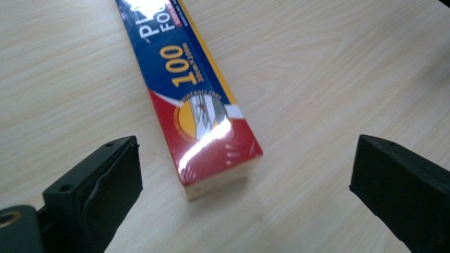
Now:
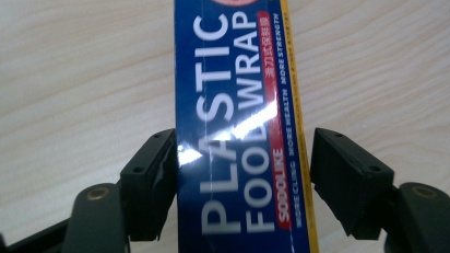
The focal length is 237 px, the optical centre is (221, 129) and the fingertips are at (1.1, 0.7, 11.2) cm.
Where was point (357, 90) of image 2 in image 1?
[242, 34]
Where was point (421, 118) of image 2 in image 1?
[284, 44]
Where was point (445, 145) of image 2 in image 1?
[302, 55]
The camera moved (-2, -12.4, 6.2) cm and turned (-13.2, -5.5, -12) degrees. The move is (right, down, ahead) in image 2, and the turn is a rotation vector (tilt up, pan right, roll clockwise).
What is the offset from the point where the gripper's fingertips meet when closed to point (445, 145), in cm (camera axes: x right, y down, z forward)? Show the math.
In image 1: (302, 55)
Lens distortion: small
Corrected for the turn = (302, 55) rotated by (13.2, 5.5, 12) degrees = (360, 9)
Parallax in y = 9 − 145 = -136 px
Pixels from centre = 9 − 129 = -120 px
Depth = (focal length × move down − pixels from centre × move ahead) ÷ parallax = (237 × (-12.4) − (-120) × 6.2) ÷ (-136) = (-2938.8 − (-744)) ÷ (-136) = -2194.8 ÷ (-136) = 16.1 cm
Right of the camera = (x − centre x) × depth ÷ focal length = (445 − 221) × 16.1 ÷ 237 = 15.2 cm
Down from the camera = (y − centre y) × depth ÷ focal length = (145 − 129) × 16.1 ÷ 237 = 1.1 cm
Offset = (right, down, depth) − fingertips = (15.2, 1.1, 16.1) − (1.1, 0.7, 11.2) = (14.1, 0.4, 4.9) cm
If I closed now, would that point be between the fingertips? no
